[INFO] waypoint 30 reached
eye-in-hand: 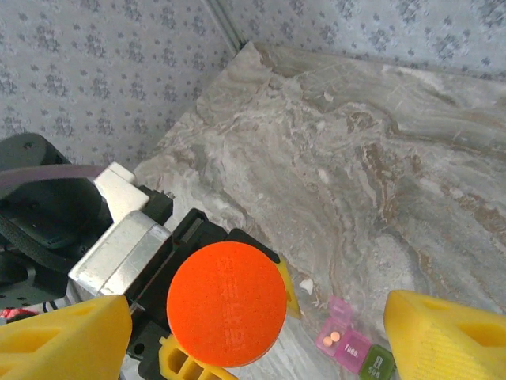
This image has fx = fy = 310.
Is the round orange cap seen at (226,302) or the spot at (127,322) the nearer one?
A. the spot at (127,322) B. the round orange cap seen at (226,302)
A. the spot at (127,322)
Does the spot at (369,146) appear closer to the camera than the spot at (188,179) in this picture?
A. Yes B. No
A. Yes
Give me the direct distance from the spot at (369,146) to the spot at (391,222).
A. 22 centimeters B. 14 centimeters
B. 14 centimeters
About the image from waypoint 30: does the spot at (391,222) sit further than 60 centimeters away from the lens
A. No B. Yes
A. No
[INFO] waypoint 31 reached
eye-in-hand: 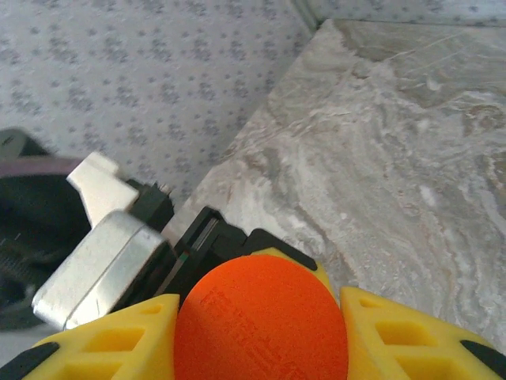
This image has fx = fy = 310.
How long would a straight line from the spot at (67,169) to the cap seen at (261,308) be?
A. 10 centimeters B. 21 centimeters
A. 10 centimeters
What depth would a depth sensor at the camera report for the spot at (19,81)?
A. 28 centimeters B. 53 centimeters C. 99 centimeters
B. 53 centimeters
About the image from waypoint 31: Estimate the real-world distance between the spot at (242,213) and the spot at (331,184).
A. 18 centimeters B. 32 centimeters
A. 18 centimeters
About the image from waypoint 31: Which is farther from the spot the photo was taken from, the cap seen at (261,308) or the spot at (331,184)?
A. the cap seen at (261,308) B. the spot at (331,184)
B. the spot at (331,184)
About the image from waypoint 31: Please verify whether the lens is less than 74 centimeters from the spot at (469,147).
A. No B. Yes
B. Yes
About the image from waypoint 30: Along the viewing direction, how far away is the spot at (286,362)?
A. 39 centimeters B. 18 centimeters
A. 39 centimeters
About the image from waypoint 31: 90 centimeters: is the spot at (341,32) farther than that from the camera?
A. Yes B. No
B. No
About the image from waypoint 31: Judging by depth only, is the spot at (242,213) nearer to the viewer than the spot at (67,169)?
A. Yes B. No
B. No
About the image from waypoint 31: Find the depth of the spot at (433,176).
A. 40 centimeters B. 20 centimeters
A. 40 centimeters
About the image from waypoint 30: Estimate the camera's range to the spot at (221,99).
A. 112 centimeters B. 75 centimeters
B. 75 centimeters
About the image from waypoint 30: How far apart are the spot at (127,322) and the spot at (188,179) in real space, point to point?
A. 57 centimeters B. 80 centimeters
A. 57 centimeters
